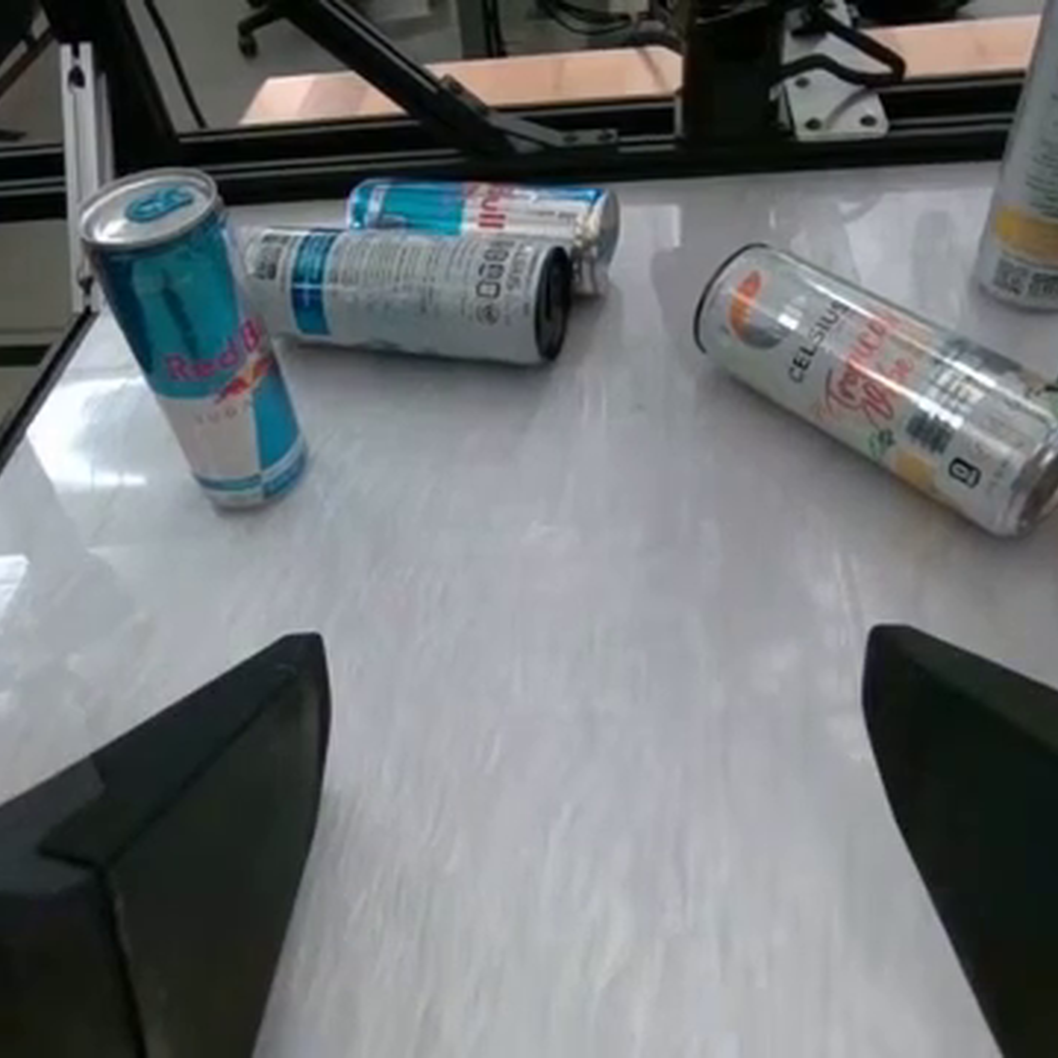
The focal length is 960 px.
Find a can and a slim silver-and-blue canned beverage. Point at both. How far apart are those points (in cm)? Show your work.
Can: at (974, 430), depth ≈ 33.5 cm
Slim silver-and-blue canned beverage: at (151, 224), depth ≈ 33.2 cm
Gap in the image plane ≈ 29.8 cm
Depth gap = 33.5 − 33.2 = 0.3 cm
Straight-line distance = √(gap in the image plane² + depth gap²) = √(29.8² + 0.3²) = 29.8 cm
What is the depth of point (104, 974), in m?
0.059
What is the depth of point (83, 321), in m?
0.541
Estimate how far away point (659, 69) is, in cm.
66.8
